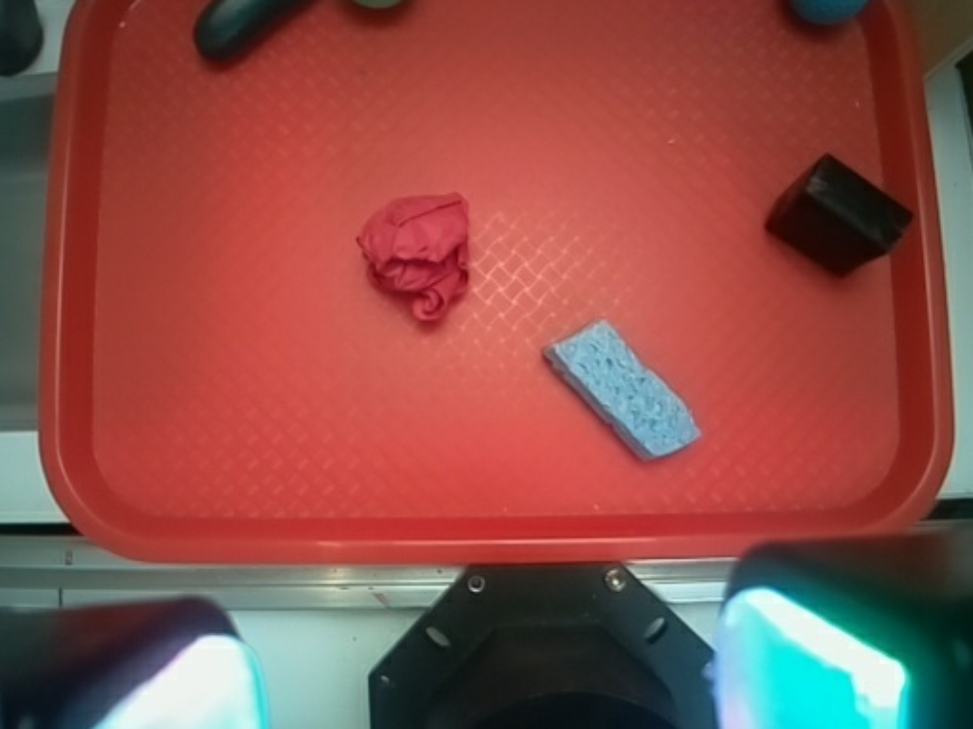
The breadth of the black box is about 49mm.
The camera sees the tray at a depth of 283mm.
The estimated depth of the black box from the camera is 254mm.
